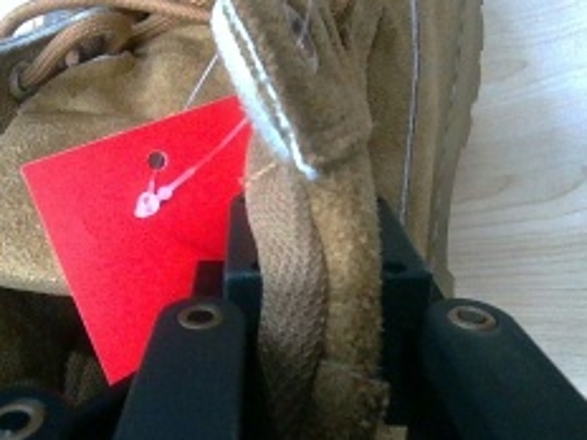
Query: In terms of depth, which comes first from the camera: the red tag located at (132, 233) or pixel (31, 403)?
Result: pixel (31, 403)
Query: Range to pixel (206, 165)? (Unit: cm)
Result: 10.6 centimeters
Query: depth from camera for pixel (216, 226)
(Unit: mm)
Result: 103 millimeters
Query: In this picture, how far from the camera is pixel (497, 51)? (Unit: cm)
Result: 29.0 centimeters
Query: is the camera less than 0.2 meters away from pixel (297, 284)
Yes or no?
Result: yes
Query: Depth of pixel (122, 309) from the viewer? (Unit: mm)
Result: 97 millimeters
